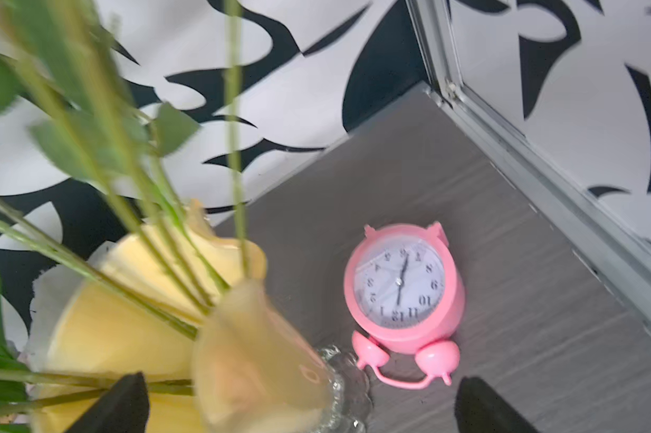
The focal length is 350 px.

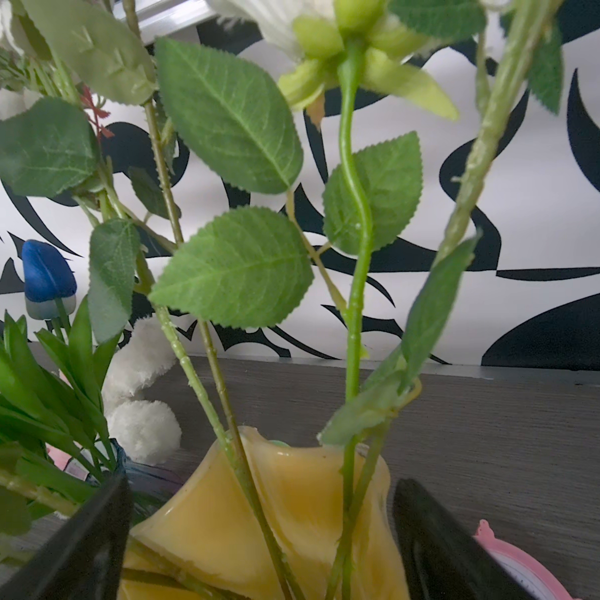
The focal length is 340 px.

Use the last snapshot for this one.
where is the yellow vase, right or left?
left
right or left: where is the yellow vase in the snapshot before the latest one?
left
